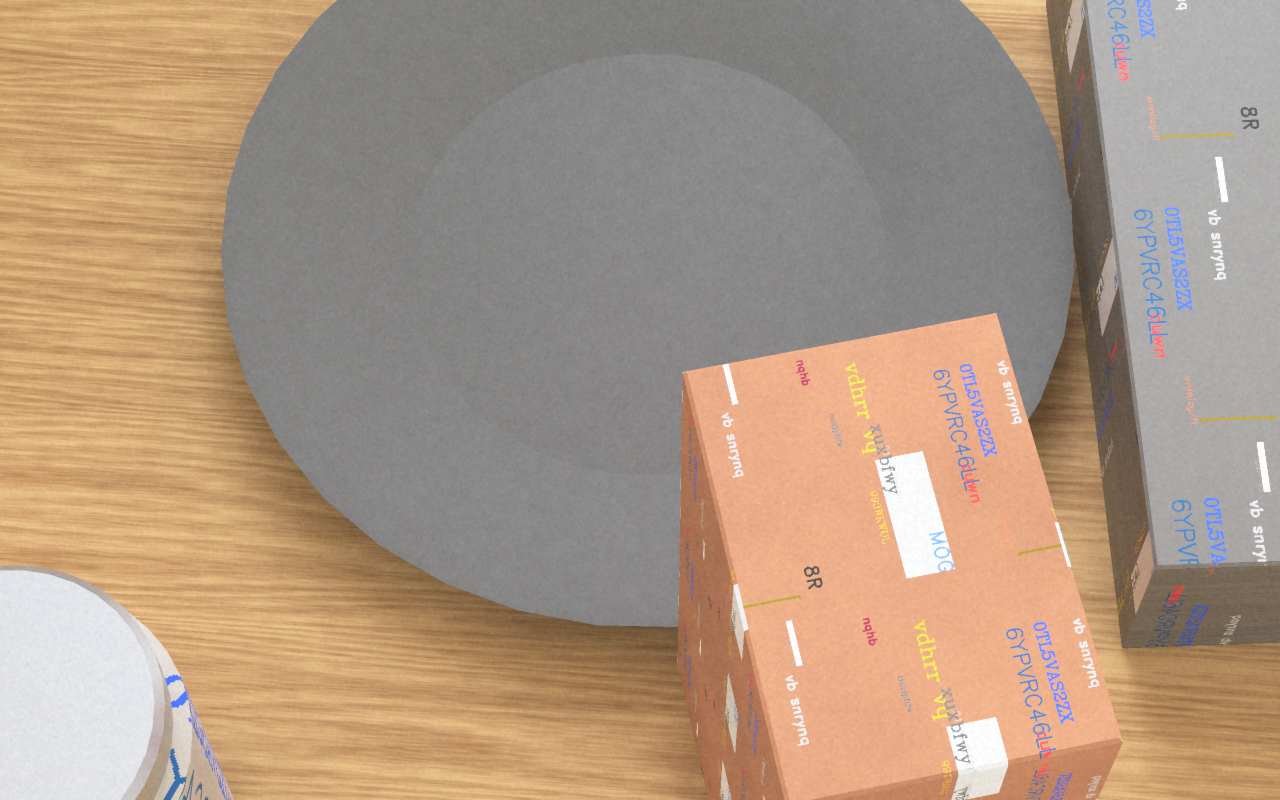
Estimate how far from the lens pixel <634, 316> is. Answer: 76.1 centimetres
Please tell me the depth of pixel <166, 264> as seen from the camera. Answer: 77.3 centimetres
What's the distance from my viewpoint to pixel <261, 133>? Answer: 77.0 centimetres
How far away from the viewer does the plate at <608, 249> sit? Answer: 77.0 centimetres
Give the depth of pixel <579, 438> relative to the camera. Answer: 74.5 centimetres
Where along the depth axis is pixel <919, 323>, counting from the camera? Answer: 75.5 centimetres
What's the camera depth reading for pixel <561, 684>? Answer: 72.0 centimetres
Has pixel <96, 603> got more than 100 centimetres of space between it and the camera? Write 1 for yes and 0 for no. Answer: 0
